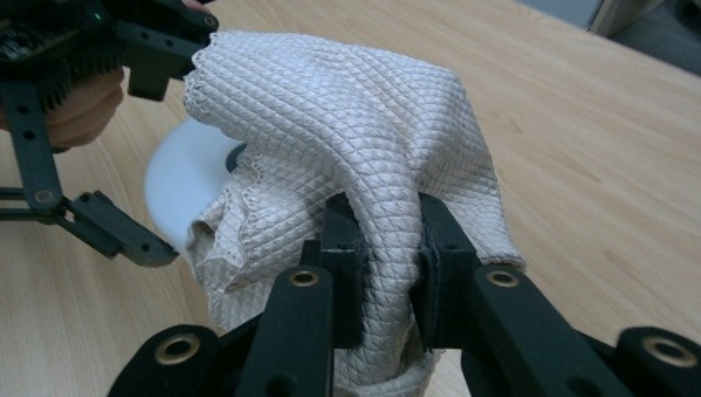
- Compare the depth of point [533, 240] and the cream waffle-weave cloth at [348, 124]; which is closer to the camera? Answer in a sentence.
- Of point [533, 240] and the cream waffle-weave cloth at [348, 124], nearest the camera position is the cream waffle-weave cloth at [348, 124].
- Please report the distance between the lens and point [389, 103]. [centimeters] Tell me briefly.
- The distance from the camera to point [389, 103] is 9.1 cm.
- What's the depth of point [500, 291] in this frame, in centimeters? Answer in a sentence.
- The estimated depth of point [500, 291] from the camera is 6.4 cm.
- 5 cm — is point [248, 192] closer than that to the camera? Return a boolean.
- false
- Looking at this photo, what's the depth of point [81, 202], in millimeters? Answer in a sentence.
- In this image, the depth of point [81, 202] is roughly 134 mm.
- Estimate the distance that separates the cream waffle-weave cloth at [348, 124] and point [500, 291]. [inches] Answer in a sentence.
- The estimated distance from point [500, 291] to the cream waffle-weave cloth at [348, 124] is 1.8 in.
